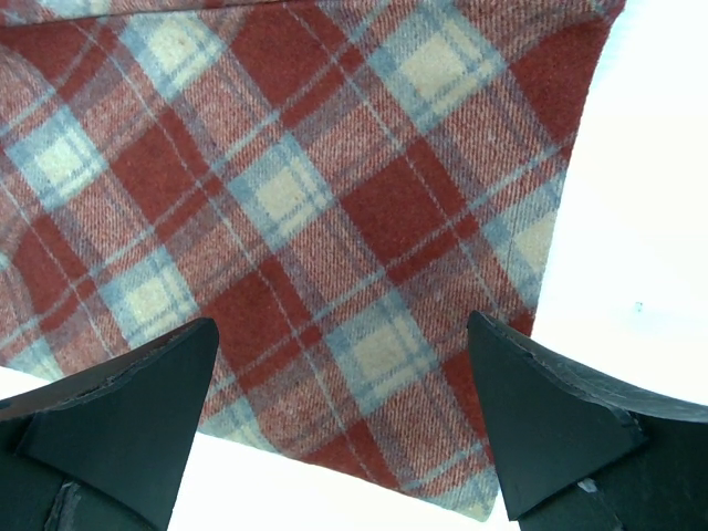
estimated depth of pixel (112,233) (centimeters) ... 23.8
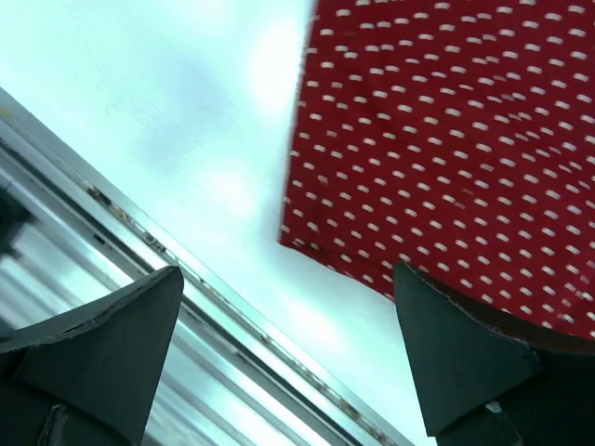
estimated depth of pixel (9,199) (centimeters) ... 24.0
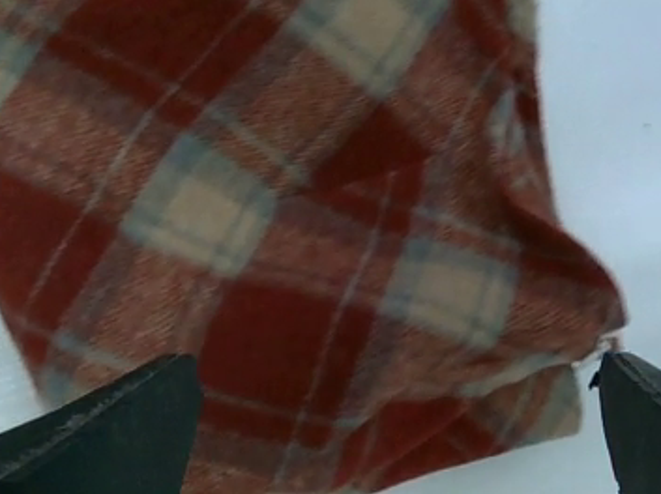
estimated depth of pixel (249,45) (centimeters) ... 24.6
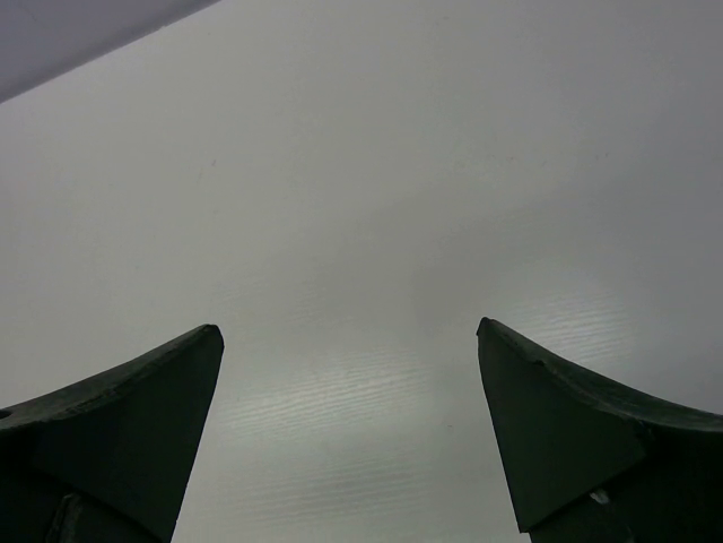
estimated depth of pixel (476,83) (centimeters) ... 35.6
